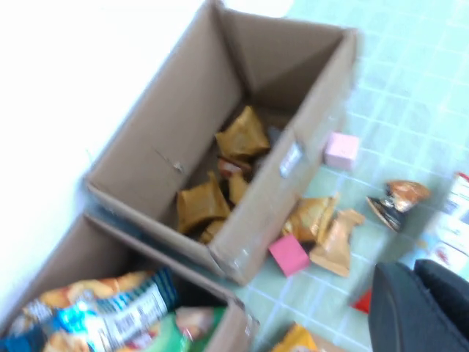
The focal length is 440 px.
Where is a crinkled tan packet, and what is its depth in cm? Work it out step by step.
Position in the image: (331, 254)
Opposite edges: (326, 268), (355, 211)
Apparent size = sqrt((355 - 326)**2 + (268 - 211)**2) = 64 px
Actual size ~ 9.3 cm
Depth = focal length * actual size / apparent size = 440 * 9.3 / 64 = 63.9 cm
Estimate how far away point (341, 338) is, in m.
0.578
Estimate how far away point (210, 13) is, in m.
0.544
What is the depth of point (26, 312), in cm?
43.3
